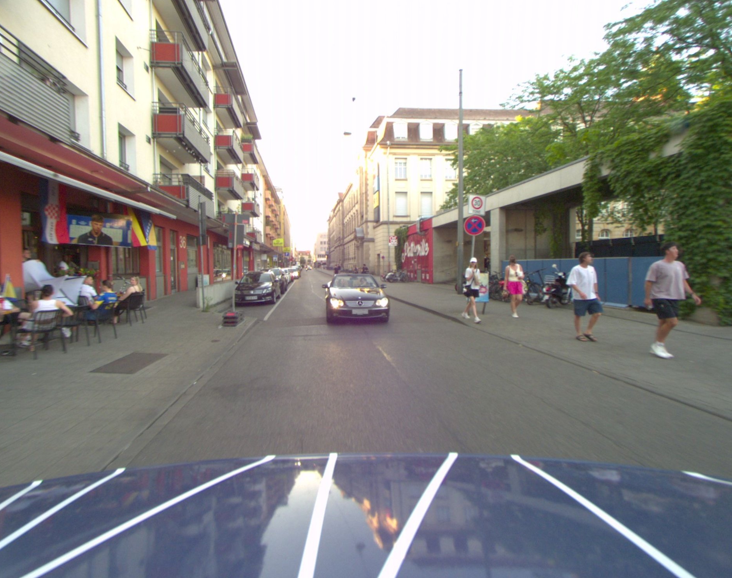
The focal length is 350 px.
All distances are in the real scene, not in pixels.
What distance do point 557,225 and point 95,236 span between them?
1976 cm

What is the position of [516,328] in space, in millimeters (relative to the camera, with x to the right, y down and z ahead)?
(3855, 1013, 9677)

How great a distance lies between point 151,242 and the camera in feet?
40.3

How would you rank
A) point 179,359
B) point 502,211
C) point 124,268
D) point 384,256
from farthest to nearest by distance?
point 384,256, point 502,211, point 124,268, point 179,359

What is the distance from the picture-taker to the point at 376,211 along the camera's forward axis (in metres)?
52.2

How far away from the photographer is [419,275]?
30.4 metres

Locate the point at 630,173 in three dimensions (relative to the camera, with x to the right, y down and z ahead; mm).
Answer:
(7132, -3154, 10282)

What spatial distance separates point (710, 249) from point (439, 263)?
60.1 ft

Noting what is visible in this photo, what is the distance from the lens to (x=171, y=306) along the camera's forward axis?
12.5 meters

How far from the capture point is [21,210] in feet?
24.0

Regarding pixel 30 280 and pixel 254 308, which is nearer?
pixel 30 280

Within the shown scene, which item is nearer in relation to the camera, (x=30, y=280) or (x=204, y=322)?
(x=30, y=280)

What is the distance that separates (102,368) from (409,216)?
4422 centimetres

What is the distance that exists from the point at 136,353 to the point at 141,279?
7.69 m

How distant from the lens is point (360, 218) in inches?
2256

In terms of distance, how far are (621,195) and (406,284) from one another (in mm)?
18347

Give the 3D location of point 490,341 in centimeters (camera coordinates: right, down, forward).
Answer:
(279, 118, 844)

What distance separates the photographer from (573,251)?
1845 centimetres

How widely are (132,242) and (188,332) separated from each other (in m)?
4.53

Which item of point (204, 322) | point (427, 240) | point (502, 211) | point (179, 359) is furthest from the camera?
point (427, 240)

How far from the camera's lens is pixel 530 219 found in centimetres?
1856

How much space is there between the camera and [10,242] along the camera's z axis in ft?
22.3

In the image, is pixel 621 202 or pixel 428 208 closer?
pixel 621 202
